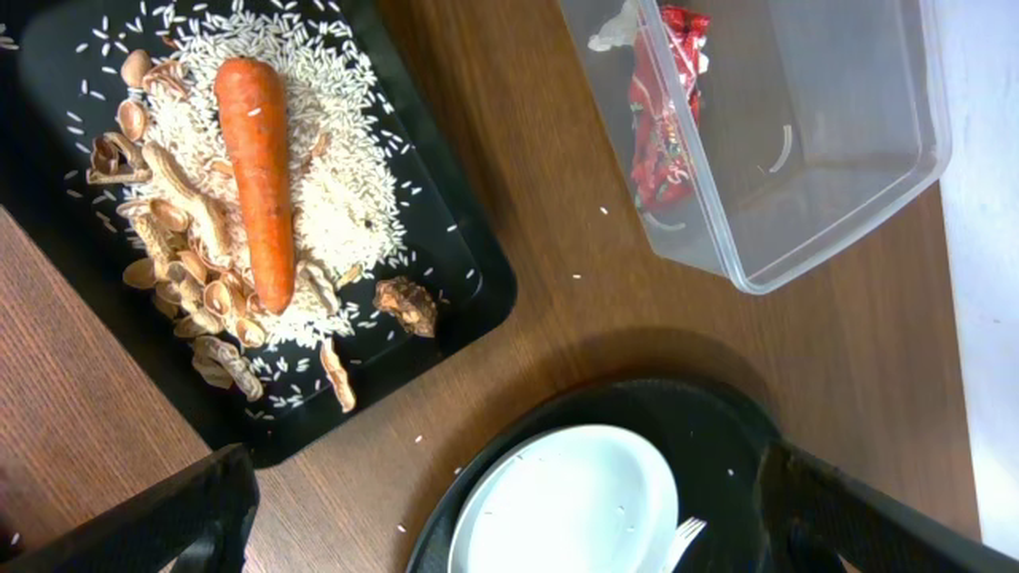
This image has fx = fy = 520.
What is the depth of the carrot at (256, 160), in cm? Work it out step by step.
Actual size ≈ 12.8 cm
Edges: (246, 58), (271, 310)
Size in the image = √((271 − 246)² + (310 − 58)²) = 253 px
Depth = focal length × actual size ÷ size in the image = 520 × 12.8 ÷ 253 = 26.3 cm
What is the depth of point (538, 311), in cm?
35.9
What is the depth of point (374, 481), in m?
0.341
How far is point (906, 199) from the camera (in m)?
0.323
